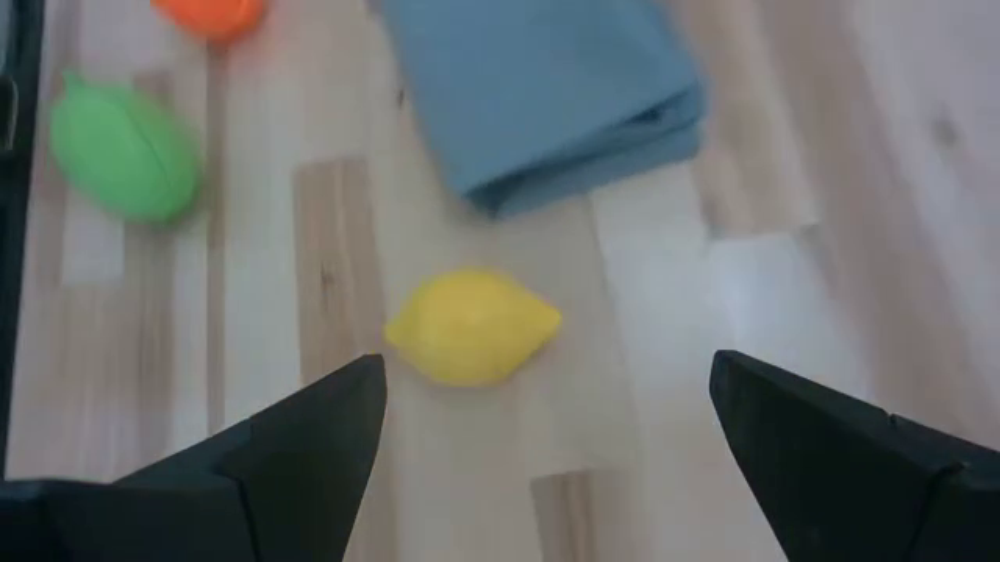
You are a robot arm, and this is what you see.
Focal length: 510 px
<question>If the items were numbered upward starting from the bottom of the picture, which of the yellow lemon or the bright green toy gets the larger number?</question>
<answer>The bright green toy</answer>
<question>Sweeping the yellow lemon closer to the bright green toy: fingers go on which side of the yellow lemon, right or left, in the camera view?</question>
<answer>Right</answer>
<question>Going sideways from the left border of the picture to the bright green toy, would the path cross the yellow lemon's horizontal position?</question>
<answer>No</answer>
<question>A scan reads the image's pixels row by row starting from the bottom. Which does it reach first, the yellow lemon or the bright green toy?</question>
<answer>The yellow lemon</answer>
